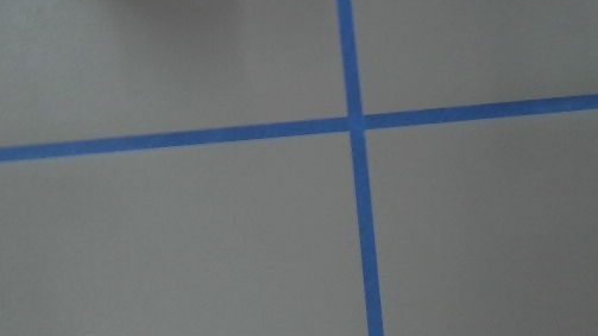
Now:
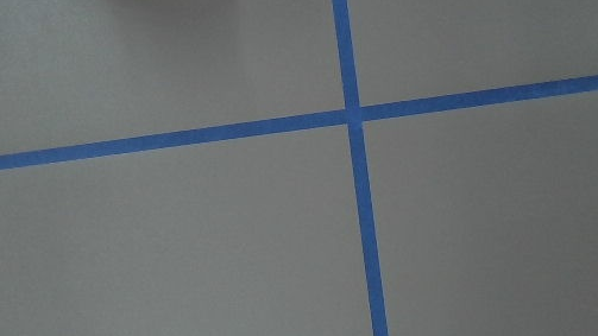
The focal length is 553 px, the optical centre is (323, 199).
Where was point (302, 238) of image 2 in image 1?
[299, 247]
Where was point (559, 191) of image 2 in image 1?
[560, 207]
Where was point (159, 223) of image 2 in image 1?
[150, 228]
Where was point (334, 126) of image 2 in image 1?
[336, 133]
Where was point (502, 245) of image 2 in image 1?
[503, 259]
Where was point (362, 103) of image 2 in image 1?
[365, 112]
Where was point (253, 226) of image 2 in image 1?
[249, 233]
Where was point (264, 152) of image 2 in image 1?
[263, 158]
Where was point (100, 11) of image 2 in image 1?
[98, 7]
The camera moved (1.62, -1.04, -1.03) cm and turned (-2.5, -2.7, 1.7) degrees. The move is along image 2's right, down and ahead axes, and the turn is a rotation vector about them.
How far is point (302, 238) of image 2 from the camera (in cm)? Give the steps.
In image 1: (299, 247)
Lens distortion: small
Corrected for the turn = (299, 247) rotated by (2.5, 2.7, -1.7) degrees = (326, 223)
Shift in x = 326 - 302 = 24 px
Pixels from centre = 326 - 323 = 3 px
Depth = (focal length · move right - pixels from centre · move ahead) / shift = (553 · 1.62 - 3 · (-1.03)) / 24 = (895.86 - (-3.09)) / 24 = 898.95 / 24 = 37.5 cm
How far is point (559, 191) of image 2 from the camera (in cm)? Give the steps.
In image 1: (560, 207)
Lens distortion: small
Corrected for the turn = (560, 207) rotated by (2.5, 2.7, -1.7) degrees = (591, 175)
Shift in x = 591 - 559 = 32 px
Pixels from centre = 591 - 323 = 268 px
Depth = (focal length · move right - pixels from centre · move ahead) / shift = (553 · 1.62 - 268 · (-1.03)) / 32 = (895.86 - (-276.04)) / 32 = 1171.9 / 32 = 36.6 cm
